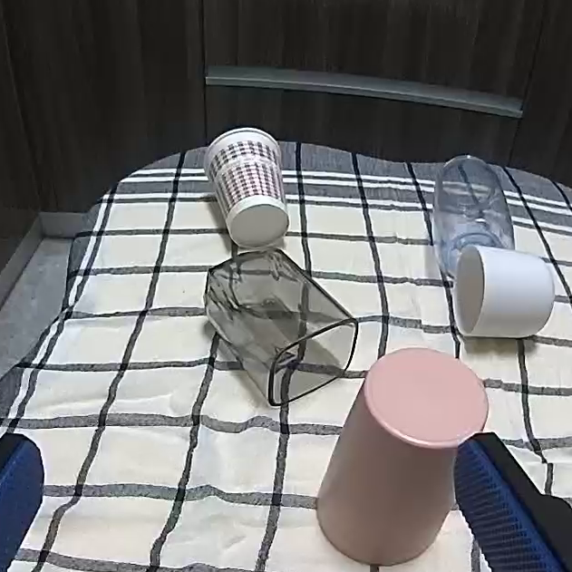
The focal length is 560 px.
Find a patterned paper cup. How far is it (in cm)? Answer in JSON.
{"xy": [248, 197], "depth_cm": 45.5}
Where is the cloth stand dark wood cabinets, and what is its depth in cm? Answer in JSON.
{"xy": [346, 8], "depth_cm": 85.6}
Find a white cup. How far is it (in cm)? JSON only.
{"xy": [504, 291], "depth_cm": 36.7}
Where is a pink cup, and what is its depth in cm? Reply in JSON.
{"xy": [402, 471], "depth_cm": 22.5}
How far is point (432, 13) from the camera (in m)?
0.837
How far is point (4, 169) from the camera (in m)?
1.023
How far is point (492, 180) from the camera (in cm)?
46.8
